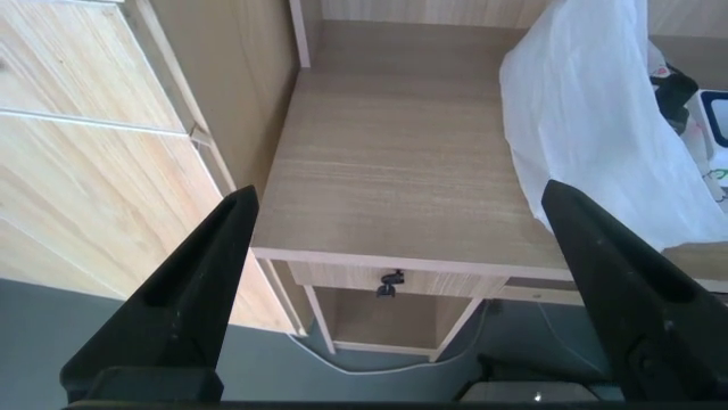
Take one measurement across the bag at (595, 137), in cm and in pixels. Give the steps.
Real size ≈ 15.6 cm
Endpoints: (515, 168), (660, 114)
Size in the image = √((660 - 515)² + (168 - 114)²) = 155 px
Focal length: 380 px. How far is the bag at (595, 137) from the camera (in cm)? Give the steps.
Distance from the camera = focal length · real size / size in the image = 380 · 15.6 / 155 = 38.2 cm
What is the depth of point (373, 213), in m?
0.435
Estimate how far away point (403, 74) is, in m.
0.578
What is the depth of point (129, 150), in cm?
39.2
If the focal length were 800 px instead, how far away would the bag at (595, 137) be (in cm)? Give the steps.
Distance from the camera = focal length · real size / size in the image = 800 · 15.6 / 155 = 80.5 cm
